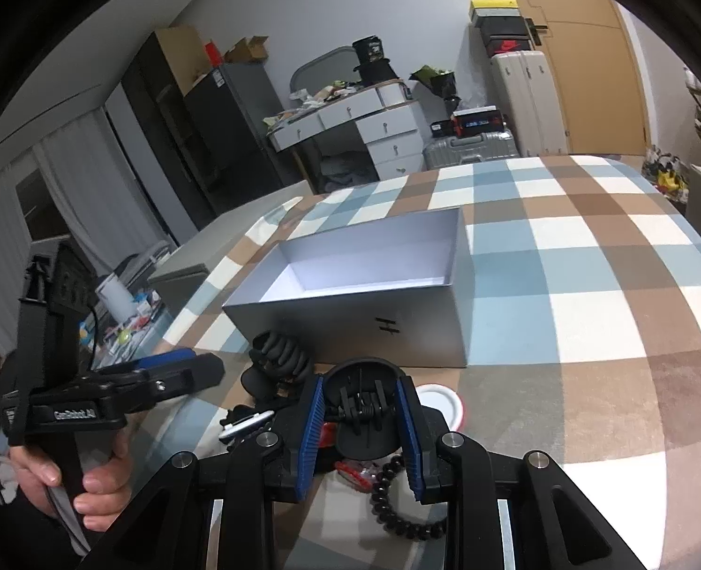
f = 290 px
Please compare the surface at <409, 107> and the surface at <183, 229> and say which is nearer to the camera. -> the surface at <409, 107>
What is the distance between the camera and the surface at <564, 112>? -> 130cm
Work out how far the surface at <468, 316> is from the camera's viewpoint. -> 17cm
Is the separation between the surface at <305, 194> and the camera under 35cm? -> no
How much larger is the depth of the surface at <305, 194> than that of the surface at <150, 361>? -> 49cm
dist the surface at <564, 112> to the surface at <305, 194>? -> 194cm
how far is it the surface at <183, 229> to the surface at <150, 361> -> 307cm
